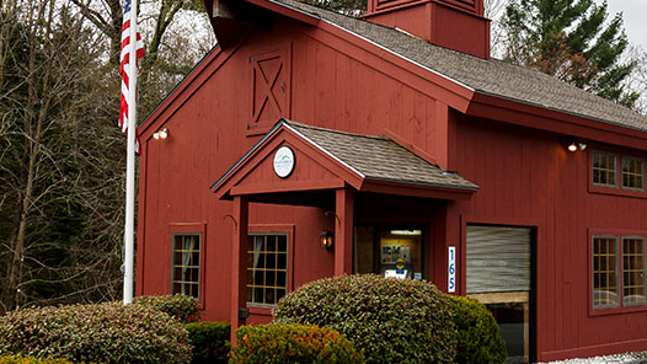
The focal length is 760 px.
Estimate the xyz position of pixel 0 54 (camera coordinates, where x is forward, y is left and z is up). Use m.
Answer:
(19.57, 7.92, 3.14)

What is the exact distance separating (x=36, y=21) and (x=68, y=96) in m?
2.15

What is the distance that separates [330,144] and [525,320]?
4436mm

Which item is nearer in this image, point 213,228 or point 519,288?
point 519,288

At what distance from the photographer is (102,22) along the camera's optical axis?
67.9 ft

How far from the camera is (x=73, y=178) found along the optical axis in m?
20.5

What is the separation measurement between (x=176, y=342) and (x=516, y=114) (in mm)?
6580

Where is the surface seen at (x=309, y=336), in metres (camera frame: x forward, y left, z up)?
(6.97, 0.12, -1.40)

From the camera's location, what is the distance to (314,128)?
33.1 feet

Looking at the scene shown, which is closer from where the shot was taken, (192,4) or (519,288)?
(519,288)

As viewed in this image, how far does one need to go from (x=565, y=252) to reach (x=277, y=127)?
5.41m

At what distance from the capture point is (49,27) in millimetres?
19558

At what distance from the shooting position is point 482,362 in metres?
8.78

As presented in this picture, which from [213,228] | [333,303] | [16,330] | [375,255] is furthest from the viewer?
[213,228]

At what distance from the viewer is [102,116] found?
2082cm

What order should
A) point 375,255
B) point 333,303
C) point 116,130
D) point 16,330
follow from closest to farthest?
point 16,330, point 333,303, point 375,255, point 116,130

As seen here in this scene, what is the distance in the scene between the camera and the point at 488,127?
11187mm

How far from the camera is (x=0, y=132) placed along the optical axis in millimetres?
18902

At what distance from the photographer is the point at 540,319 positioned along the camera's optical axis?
1160 centimetres

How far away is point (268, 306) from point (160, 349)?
6190 mm

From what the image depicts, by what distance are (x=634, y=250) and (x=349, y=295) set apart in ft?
26.2

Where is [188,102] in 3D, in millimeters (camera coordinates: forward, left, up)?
(14455, 2479, 1473)

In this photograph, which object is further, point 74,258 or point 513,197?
point 74,258
